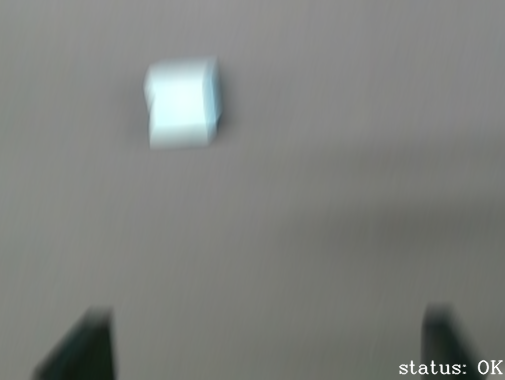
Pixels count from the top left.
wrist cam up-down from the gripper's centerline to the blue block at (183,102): Up: 7.6 cm
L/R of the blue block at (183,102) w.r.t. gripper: Left
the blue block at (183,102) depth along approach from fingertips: 35.7 cm
